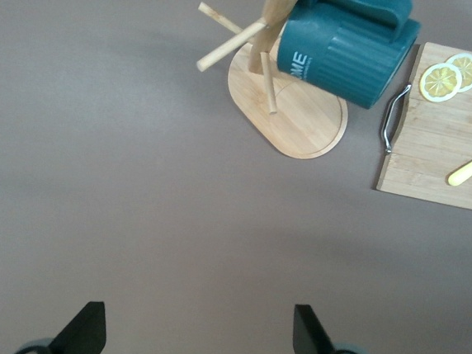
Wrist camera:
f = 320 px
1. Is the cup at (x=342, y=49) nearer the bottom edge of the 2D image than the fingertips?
No.
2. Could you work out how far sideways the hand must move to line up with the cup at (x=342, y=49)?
Right by 11.0 cm.
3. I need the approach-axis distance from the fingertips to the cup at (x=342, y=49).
11.4 cm.
